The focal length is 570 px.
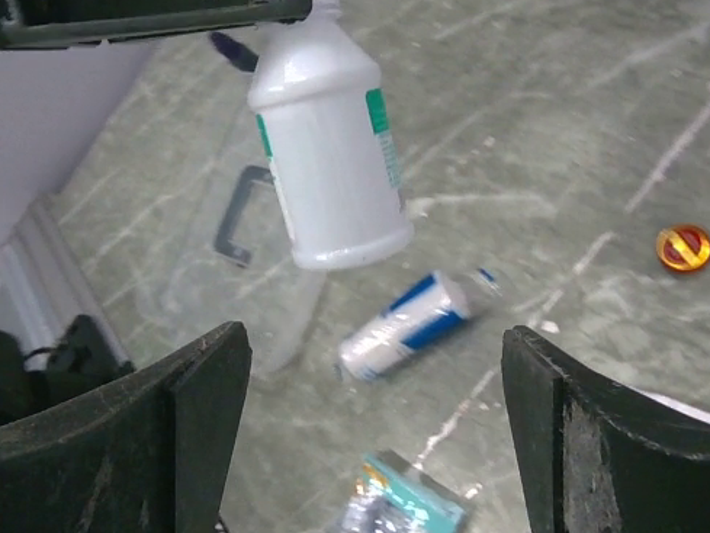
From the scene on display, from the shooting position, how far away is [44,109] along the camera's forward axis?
0.61 m

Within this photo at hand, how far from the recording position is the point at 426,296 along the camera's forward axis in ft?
1.09

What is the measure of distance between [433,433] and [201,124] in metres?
0.36

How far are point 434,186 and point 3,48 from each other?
0.27 metres

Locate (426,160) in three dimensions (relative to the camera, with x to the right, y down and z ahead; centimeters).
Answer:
(5.0, -7.3, 39.2)

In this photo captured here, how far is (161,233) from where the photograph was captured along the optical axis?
53.5 centimetres

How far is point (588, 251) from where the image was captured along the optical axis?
0.32 metres

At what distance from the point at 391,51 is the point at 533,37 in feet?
0.37

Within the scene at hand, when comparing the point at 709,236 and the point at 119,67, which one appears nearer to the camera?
the point at 709,236

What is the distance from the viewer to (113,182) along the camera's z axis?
600 mm

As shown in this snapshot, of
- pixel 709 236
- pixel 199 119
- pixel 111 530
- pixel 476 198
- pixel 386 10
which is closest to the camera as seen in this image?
pixel 111 530

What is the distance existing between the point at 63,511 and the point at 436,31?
0.41m

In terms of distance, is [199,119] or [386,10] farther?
[199,119]

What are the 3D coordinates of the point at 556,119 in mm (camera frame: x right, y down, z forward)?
(125, -91, 345)

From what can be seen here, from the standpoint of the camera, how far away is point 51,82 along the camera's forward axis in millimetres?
600

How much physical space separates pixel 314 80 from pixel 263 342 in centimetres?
28.8

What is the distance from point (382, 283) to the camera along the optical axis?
38.7 centimetres

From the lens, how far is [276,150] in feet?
0.61

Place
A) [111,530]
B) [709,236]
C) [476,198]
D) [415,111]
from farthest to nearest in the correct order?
[415,111]
[476,198]
[709,236]
[111,530]

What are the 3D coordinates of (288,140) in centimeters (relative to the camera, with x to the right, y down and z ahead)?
(-2.1, -4.0, 18.1)

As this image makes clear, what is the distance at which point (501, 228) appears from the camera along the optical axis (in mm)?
348

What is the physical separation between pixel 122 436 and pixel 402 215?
131 mm

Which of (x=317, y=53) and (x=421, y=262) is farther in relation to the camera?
(x=421, y=262)
